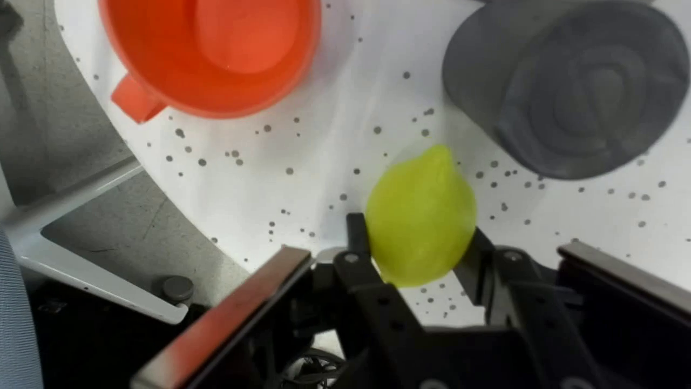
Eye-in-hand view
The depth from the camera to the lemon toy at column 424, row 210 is thirteen centimetres.
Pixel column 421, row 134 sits sixteen centimetres from the camera.
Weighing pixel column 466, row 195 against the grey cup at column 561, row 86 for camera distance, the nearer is the grey cup at column 561, row 86.
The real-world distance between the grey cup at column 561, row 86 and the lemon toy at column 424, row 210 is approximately six centimetres.
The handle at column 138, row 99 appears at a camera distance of twelve centimetres.
